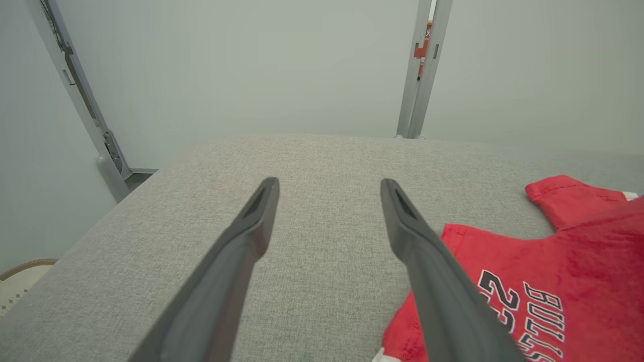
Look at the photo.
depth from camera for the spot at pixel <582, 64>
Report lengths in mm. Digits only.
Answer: 617
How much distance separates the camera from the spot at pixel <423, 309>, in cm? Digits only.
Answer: 6.6
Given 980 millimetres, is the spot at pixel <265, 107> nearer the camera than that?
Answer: Yes
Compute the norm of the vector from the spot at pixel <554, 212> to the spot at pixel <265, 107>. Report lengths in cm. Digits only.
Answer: 69.4
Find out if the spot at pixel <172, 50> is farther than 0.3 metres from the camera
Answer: Yes
